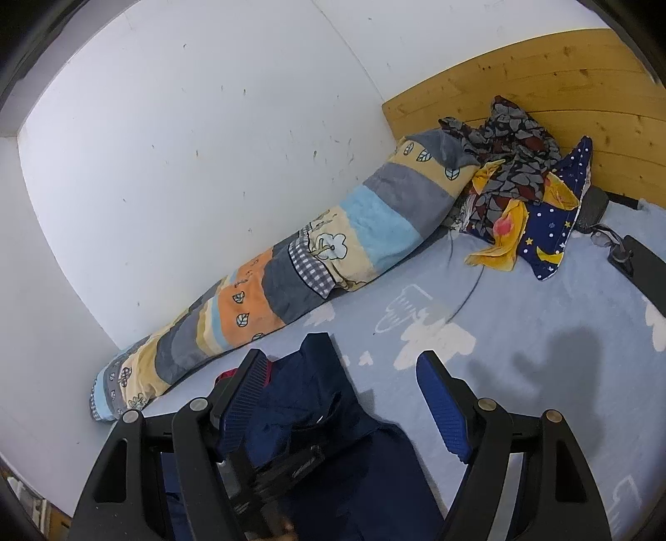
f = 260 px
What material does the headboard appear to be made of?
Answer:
Wood
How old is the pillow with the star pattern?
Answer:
Its age cannot be determined from the photo.
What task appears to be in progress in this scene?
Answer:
Handling or folding a garment
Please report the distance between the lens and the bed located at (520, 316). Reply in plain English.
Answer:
Roughly 31.2 centimetres.
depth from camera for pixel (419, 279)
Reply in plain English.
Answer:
I'd estimate 52.4 centimetres.
